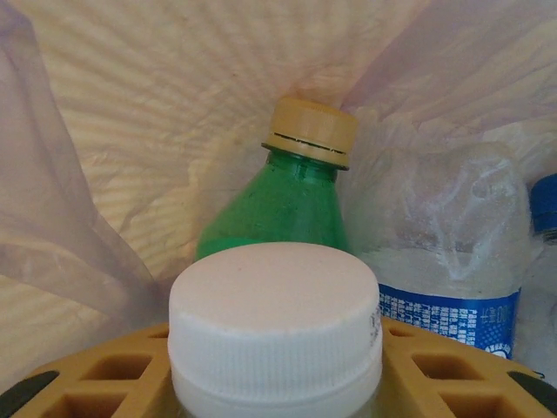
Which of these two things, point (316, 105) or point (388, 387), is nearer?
point (388, 387)

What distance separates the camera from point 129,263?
0.113 meters

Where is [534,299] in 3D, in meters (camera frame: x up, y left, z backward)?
(-0.040, -0.113, -0.150)

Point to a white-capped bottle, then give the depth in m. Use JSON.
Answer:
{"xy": [274, 313], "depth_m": 0.056}

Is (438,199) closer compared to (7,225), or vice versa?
(7,225)

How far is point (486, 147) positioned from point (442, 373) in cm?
8.2

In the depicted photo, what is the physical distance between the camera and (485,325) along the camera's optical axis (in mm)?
105

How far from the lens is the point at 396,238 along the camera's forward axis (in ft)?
0.395

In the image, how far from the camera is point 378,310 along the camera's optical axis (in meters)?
0.063

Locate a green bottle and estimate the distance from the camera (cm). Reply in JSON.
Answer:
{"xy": [278, 209], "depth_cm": 11.3}

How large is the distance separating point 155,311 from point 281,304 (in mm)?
94

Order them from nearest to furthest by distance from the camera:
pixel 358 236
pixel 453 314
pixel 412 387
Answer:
pixel 412 387, pixel 453 314, pixel 358 236

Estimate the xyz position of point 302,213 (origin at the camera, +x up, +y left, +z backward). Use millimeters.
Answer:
(-2, -8, -113)

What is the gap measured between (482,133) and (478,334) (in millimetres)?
76

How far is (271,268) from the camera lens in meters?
0.070

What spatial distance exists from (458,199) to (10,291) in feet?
0.421

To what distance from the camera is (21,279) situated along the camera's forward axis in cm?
7.8

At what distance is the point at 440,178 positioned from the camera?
11.8 cm

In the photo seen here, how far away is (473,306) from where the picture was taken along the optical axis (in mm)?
105

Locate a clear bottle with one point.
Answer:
(444, 261)
